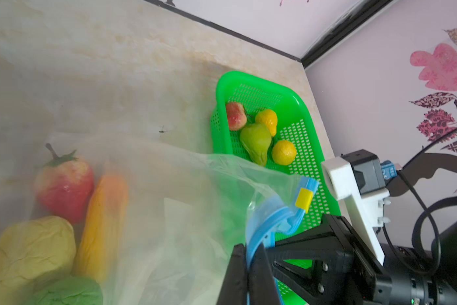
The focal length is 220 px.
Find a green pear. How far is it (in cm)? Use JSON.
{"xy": [256, 138], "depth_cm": 45.1}
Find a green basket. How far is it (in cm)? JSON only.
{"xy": [260, 94], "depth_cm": 49.2}
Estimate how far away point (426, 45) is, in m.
0.609
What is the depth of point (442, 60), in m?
0.583
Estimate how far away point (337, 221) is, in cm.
24.4
